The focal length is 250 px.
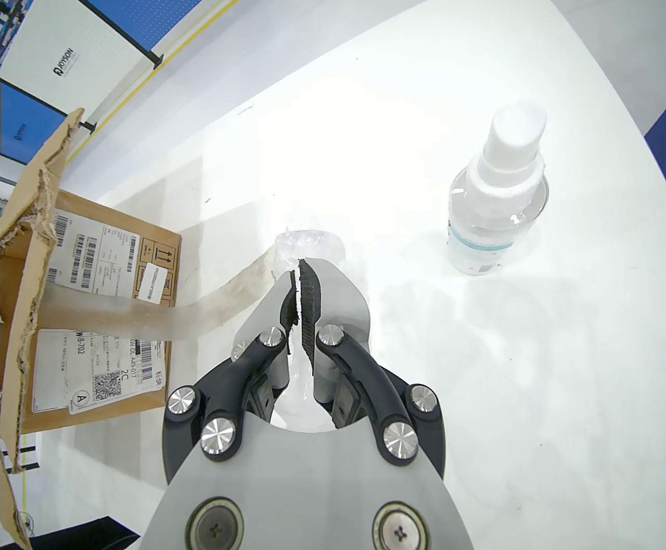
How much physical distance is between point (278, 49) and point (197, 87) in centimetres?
74.9

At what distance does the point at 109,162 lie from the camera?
2.286m

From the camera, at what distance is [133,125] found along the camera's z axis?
222.5 cm

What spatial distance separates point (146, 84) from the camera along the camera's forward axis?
7.705ft

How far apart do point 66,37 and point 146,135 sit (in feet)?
4.464

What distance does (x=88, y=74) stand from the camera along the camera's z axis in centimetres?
237.1

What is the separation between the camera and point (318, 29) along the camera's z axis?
1337 mm

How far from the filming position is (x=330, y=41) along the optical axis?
1.265 m

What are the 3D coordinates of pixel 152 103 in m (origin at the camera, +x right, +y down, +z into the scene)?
(-1.474, -1.467, 2.147)

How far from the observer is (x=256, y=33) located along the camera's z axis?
5.342ft

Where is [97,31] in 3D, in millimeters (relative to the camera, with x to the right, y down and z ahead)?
(-2006, -2165, 2022)

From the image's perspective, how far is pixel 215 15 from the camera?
200.2cm

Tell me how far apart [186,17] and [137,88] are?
86.7 cm

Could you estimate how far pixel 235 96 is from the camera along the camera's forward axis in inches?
61.19

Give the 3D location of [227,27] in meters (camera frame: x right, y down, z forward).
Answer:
(-0.710, -1.889, 1.849)
